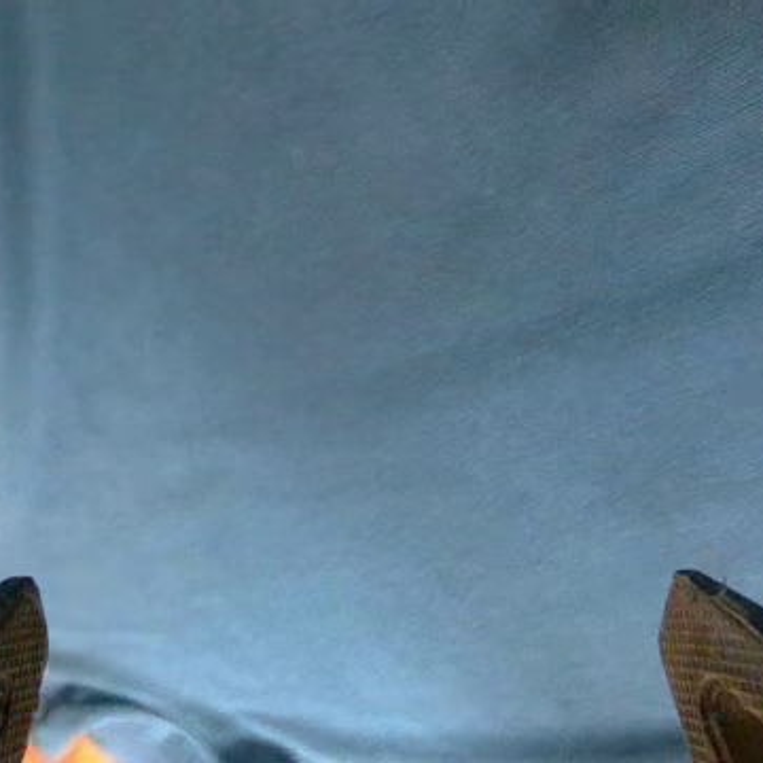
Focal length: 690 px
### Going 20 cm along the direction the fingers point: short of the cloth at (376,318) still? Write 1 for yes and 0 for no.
0

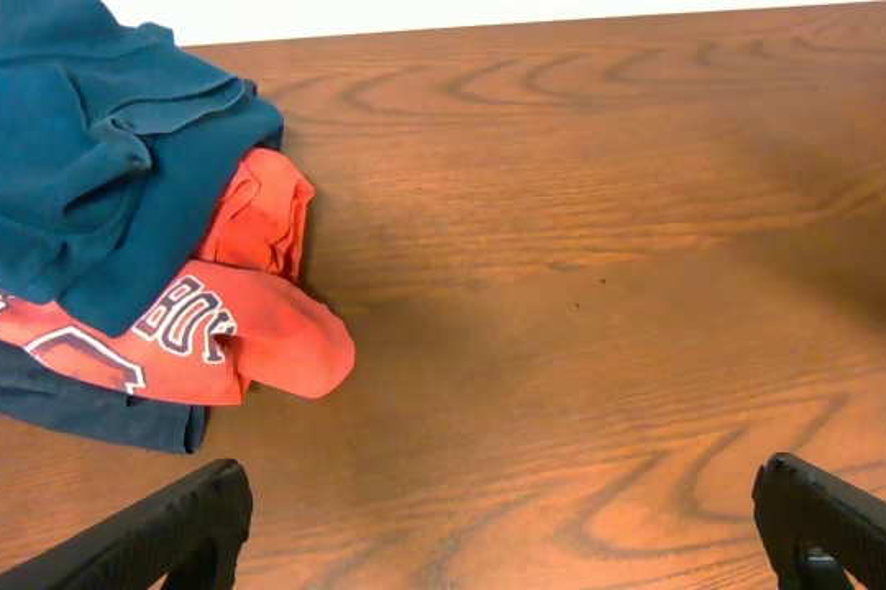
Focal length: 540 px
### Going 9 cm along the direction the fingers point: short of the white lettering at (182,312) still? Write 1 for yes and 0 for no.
1

